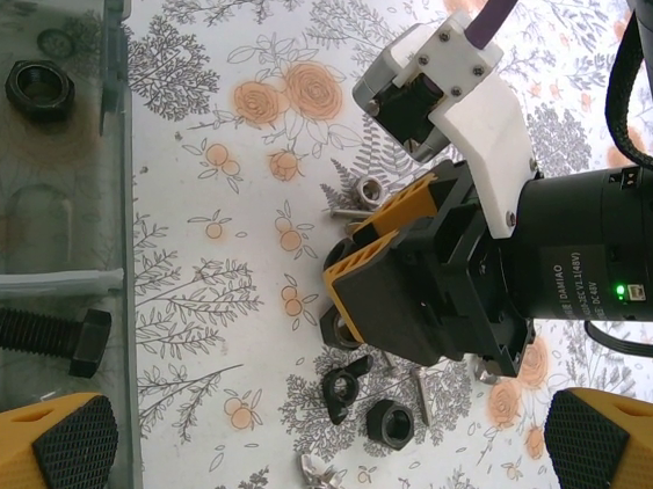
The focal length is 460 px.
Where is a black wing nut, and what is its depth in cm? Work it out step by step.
Pixel: (346, 388)
Edge pixels: (323, 376), (358, 392)
Size in the image = √((358 − 323)² + (392 − 376)²) = 38 px
True size ≈ 2.2 cm
Distance = focal length × true size / size in the image = 460 × 2.2 / 38 = 26.6 cm
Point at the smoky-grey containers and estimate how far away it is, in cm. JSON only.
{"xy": [35, 175], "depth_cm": 20.2}
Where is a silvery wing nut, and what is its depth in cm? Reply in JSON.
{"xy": [318, 475], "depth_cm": 23.2}
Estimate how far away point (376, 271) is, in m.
0.185
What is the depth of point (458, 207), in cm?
17.8
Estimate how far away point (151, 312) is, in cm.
21.4
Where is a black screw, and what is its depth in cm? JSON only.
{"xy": [48, 338], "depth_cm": 17.4}
